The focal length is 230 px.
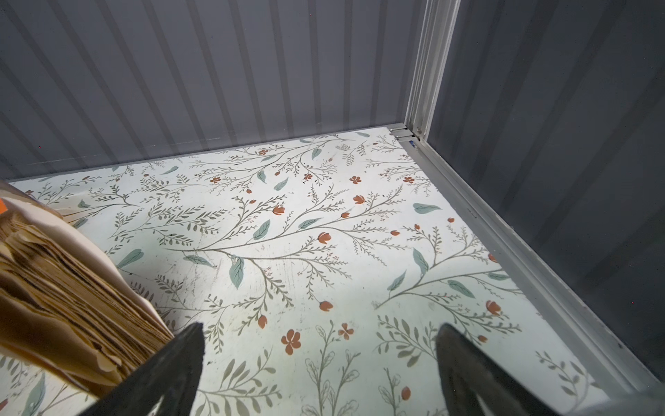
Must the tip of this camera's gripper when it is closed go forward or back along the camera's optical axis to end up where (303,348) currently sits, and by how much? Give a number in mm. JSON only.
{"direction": "forward", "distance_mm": 95}

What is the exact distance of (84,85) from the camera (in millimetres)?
364

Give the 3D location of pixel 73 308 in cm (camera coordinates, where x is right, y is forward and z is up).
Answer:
(-16.1, 15.2, -6.5)

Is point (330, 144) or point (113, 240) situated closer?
point (113, 240)

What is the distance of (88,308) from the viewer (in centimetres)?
15.5

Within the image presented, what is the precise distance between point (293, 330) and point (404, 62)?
441mm

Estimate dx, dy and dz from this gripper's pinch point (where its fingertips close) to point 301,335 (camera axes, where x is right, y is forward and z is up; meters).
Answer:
(-0.016, 0.101, -0.054)

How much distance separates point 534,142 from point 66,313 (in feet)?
1.444

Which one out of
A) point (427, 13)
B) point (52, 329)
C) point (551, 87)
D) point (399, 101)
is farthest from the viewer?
point (399, 101)

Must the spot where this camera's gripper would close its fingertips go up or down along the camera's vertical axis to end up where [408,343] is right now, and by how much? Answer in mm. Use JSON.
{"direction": "down", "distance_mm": 55}

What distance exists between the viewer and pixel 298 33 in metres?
0.368

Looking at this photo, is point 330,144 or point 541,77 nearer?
point 541,77

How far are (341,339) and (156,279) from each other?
0.196m

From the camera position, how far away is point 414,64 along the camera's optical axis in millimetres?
426

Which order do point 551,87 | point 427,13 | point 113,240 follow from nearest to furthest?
point 551,87
point 113,240
point 427,13

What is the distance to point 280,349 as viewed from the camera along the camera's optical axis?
0.621 ft

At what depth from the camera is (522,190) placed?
28.5cm

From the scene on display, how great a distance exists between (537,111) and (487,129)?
70 mm

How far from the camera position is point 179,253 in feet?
0.868

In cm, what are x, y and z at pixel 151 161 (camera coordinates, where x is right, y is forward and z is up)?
(-29.8, 41.0, 6.9)

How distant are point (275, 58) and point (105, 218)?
33.1 cm

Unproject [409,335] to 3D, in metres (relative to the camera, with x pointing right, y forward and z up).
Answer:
(0.072, 0.190, -0.101)

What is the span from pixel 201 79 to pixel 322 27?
0.696 ft

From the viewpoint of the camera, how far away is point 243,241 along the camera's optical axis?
27.1cm

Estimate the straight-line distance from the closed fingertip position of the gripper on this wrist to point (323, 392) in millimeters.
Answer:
107

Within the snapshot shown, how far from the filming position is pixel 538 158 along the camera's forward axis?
26.2cm

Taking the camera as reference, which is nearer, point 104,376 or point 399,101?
point 104,376
